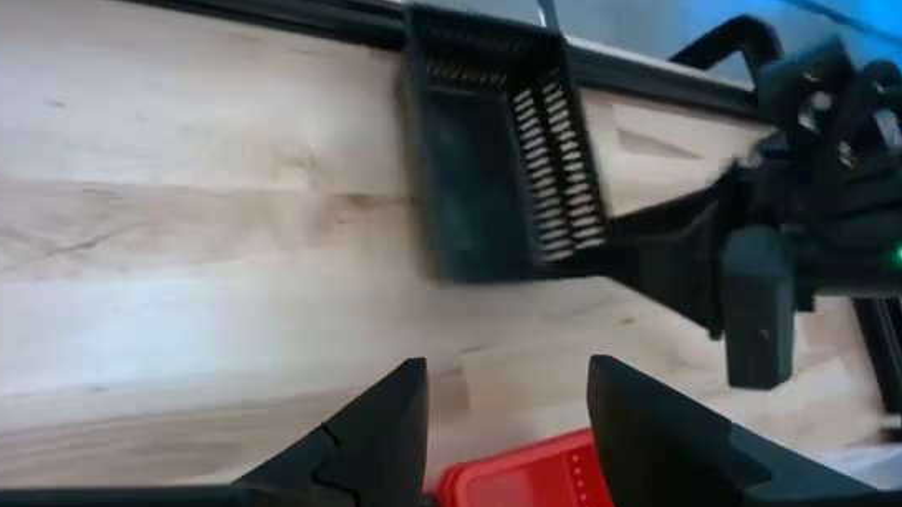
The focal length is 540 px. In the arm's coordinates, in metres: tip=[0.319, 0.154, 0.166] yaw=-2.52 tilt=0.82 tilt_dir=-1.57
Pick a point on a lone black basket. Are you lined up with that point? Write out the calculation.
Lone black basket: pixel (494, 159)
Spot straight below the gripper: (286, 421)
Offset right in the picture ≈ 0.118 m
Offset up in the picture ≈ 0.169 m
Picture right, in the arm's axes = (cos(yaw), sin(yaw)) = (cos(-2.52), sin(-2.52)) = (-0.813, -0.582)
Picture up, in the arm's axes = (-sin(yaw), cos(yaw)) = (0.582, -0.813)
Move = offset right * picture right + offset up * picture up = 0.118 * (-0.813, -0.582) + 0.169 * (0.582, -0.813) = (0.002, -0.206) m
Goal = tip + move = (0.319, 0.154) + (0.002, -0.206) = (0.321, -0.052) m
Length of the move = sqrt(0.002^2 + (-0.206)^2) = 0.206 m
Lined up (within 0.02 m)? 0.206 >= 0.02, so no
